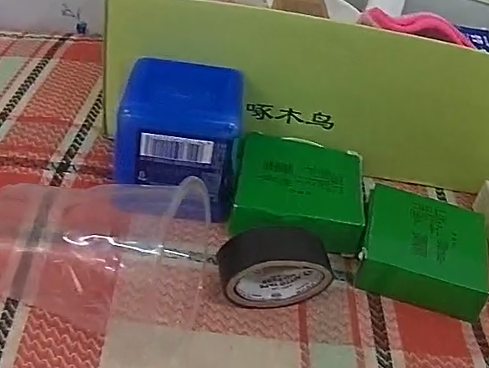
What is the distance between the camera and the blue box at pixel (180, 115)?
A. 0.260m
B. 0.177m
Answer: A
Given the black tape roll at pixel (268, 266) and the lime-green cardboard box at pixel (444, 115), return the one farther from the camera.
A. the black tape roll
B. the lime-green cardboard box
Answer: B
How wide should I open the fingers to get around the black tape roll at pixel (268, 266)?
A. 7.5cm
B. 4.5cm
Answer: B
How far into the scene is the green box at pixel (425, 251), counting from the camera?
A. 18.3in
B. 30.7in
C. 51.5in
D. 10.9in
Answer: D
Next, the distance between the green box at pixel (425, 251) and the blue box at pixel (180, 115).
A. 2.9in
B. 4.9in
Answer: B
